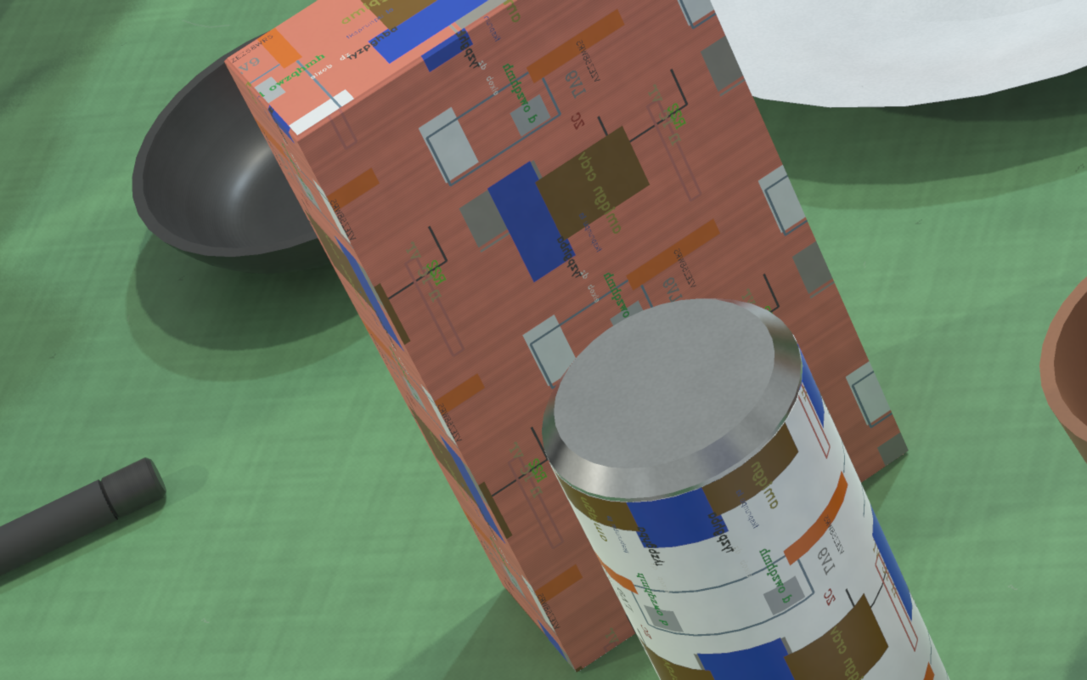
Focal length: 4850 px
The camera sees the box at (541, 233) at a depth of 102 centimeters.
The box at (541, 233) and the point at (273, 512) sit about 17 centimeters from each other.
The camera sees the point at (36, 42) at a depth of 133 centimeters.
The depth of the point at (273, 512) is 116 centimeters.
